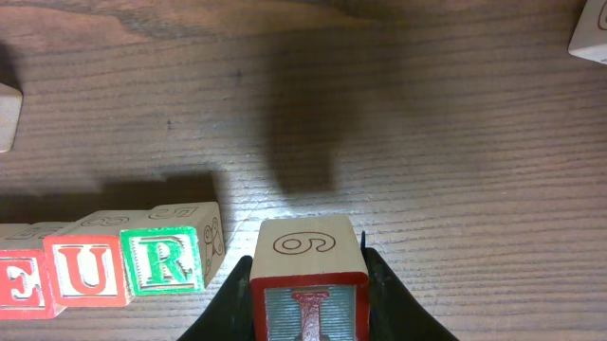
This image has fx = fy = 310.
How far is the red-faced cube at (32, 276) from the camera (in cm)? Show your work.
Actual size ≈ 4.0 cm
Edge pixels: (32, 225), (32, 318)
Size in the image = 318 − 225 = 93 px
Distance from the camera = focal length × actual size ÷ size in the image = 310 × 4.0 ÷ 93 = 13.3 cm
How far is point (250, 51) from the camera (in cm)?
13.1
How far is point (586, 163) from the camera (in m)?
0.14
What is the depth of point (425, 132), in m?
0.14
